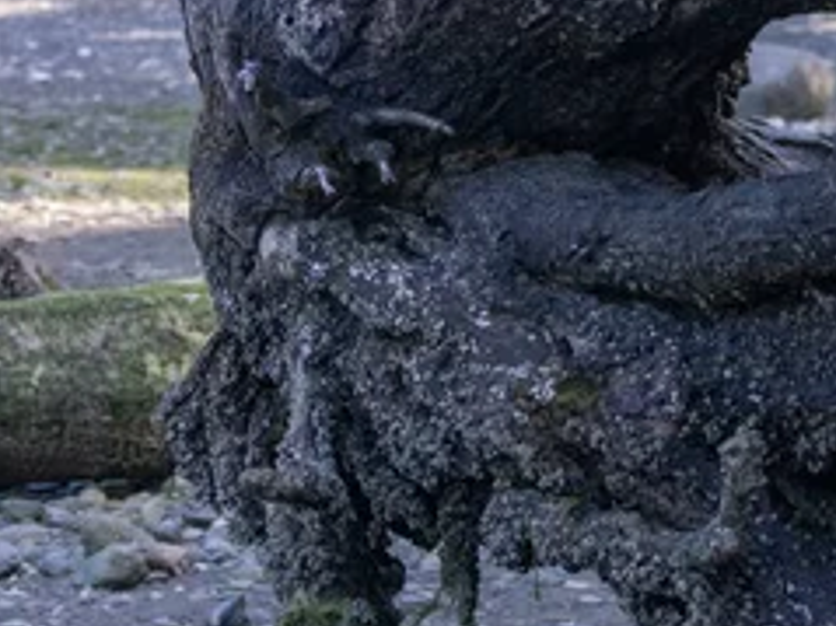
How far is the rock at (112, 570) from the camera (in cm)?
733.6
